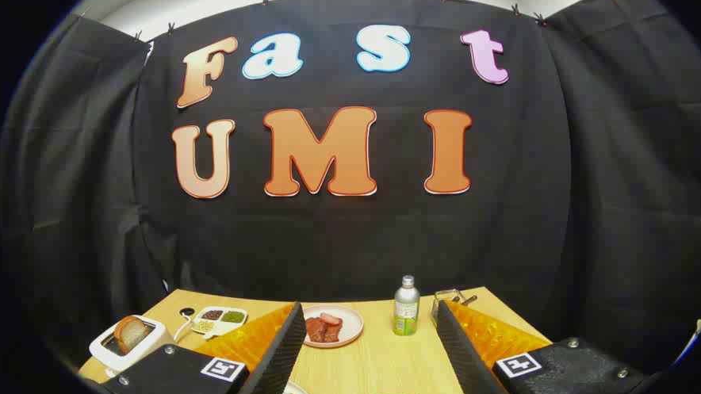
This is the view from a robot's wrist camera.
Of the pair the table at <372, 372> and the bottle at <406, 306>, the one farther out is the bottle.
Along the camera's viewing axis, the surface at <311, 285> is 34 inches out.
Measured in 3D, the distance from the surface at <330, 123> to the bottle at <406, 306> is 25 inches.
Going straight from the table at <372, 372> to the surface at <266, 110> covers 36 inches.
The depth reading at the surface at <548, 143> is 28 inches.
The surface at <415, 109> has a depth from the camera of 31 inches.
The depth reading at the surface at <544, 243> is 29 inches.
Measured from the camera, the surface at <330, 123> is 31 inches away.
